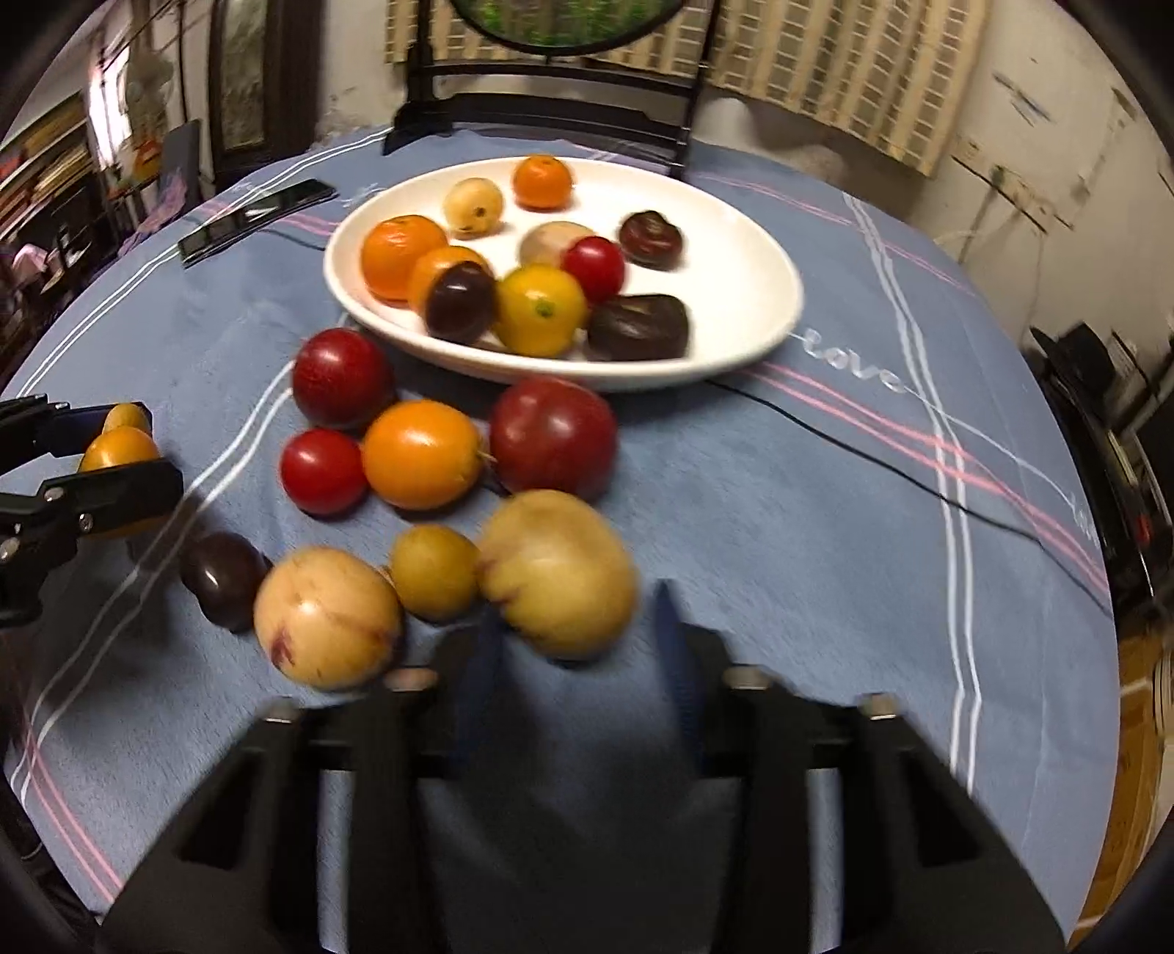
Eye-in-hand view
Order the pale yellow fruit @ <556, 568> and the red tomato @ <593, 260> by distance to the camera: which is closest?
the pale yellow fruit
how wide the pale yellow fruit @ <556, 568> is?
4.3 cm
